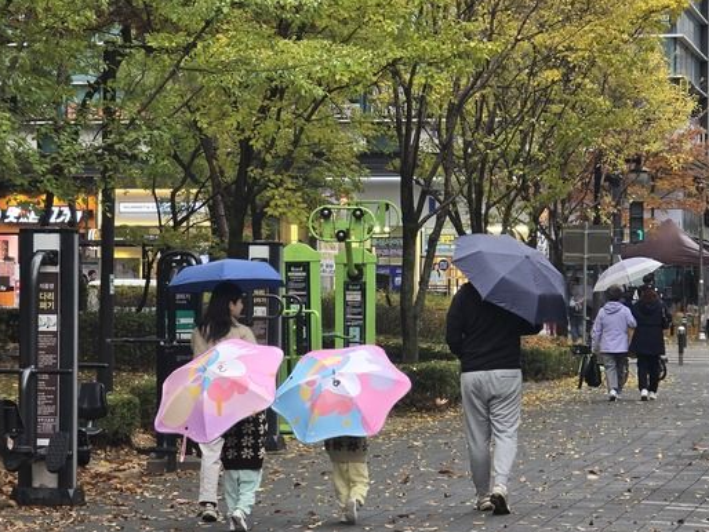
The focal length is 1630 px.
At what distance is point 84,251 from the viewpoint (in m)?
42.2

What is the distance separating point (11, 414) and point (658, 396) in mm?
15195

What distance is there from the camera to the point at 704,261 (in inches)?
2000

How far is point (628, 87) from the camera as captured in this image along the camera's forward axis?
33.5m

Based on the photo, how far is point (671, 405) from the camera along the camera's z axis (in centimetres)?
2243

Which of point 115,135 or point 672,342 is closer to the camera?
point 115,135

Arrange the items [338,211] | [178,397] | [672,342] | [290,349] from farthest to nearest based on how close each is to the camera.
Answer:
[672,342], [338,211], [290,349], [178,397]

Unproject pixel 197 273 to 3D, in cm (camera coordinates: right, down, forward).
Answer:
(-129, 6, 1341)

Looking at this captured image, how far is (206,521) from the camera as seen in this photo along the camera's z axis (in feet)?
34.6

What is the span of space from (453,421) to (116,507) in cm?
876

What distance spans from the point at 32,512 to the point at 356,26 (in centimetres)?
865

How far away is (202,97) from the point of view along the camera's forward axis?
61.6 ft

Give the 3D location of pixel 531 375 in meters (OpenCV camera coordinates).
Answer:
(3.17, 1.96, 29.11)

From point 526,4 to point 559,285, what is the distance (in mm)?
13888

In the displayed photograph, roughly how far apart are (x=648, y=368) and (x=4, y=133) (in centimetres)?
1327

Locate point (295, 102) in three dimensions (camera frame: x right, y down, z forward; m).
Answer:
(-0.74, -2.06, 20.52)

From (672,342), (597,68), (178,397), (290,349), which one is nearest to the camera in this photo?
(178,397)

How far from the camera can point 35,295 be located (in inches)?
455

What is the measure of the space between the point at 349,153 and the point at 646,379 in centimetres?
660

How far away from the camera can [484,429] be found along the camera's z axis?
11.0 metres

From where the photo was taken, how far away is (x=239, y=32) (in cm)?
1642

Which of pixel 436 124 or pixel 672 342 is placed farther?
pixel 672 342

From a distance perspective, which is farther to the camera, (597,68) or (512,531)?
(597,68)
